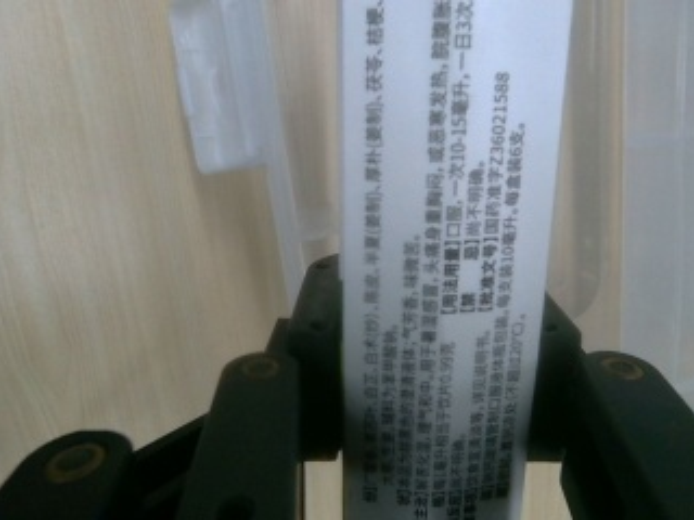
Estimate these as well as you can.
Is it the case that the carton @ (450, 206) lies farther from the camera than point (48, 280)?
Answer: no
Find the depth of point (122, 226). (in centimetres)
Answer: I'd estimate 26.5 centimetres.
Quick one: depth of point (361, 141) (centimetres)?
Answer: It's 6.1 centimetres away.
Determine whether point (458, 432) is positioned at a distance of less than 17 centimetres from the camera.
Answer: yes
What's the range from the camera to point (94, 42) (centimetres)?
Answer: Its depth is about 24.1 centimetres.
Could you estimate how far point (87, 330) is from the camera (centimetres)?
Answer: It's roughly 27.8 centimetres from the lens.
